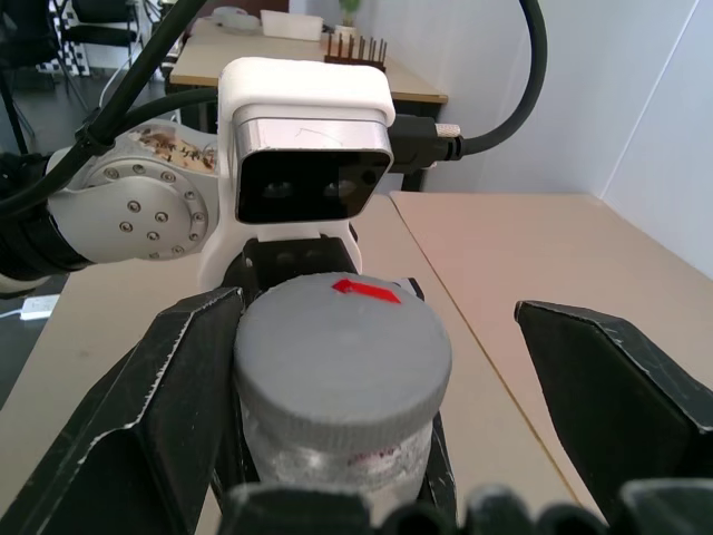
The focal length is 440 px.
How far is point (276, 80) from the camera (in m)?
0.109
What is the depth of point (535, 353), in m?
0.093
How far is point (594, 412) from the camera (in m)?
0.075
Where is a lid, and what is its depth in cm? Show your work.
Position in the image: (344, 357)
Edge pixels: (236, 362), (450, 362)
Apparent size = 450 - 236 = 214 px
Real size ≈ 4.3 cm
Distance from the camera = focal length · real size / apparent size = 440 · 4.3 / 214 = 8.8 cm
